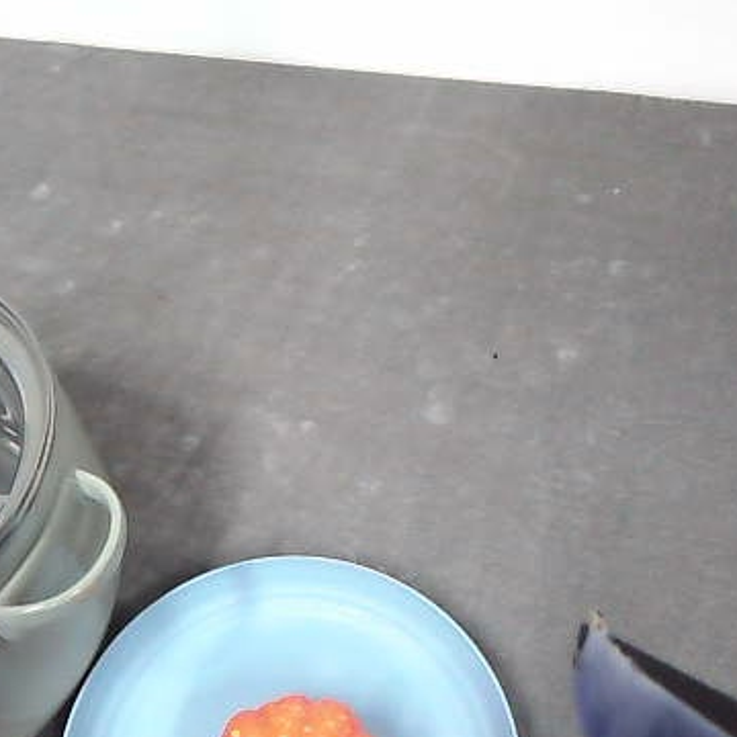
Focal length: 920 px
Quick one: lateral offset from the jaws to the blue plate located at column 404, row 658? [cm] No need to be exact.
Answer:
7 centimeters to the right
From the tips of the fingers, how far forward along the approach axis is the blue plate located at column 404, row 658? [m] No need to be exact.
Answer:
0.26 meters
